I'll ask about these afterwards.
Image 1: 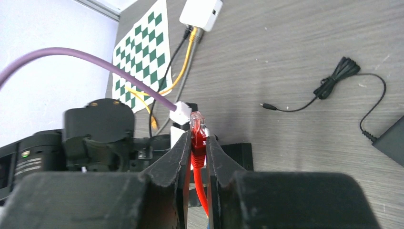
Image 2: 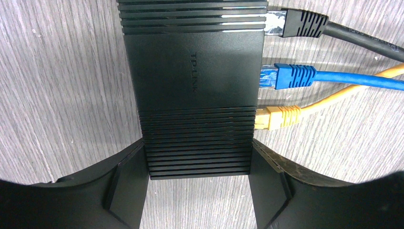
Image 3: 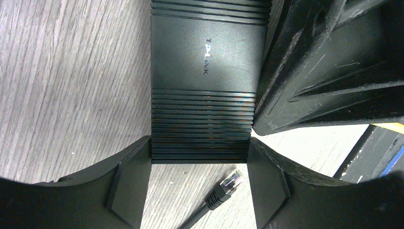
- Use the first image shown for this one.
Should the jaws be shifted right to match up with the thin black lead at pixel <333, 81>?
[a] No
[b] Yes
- b
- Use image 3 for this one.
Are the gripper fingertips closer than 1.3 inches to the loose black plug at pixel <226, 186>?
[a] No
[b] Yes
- a
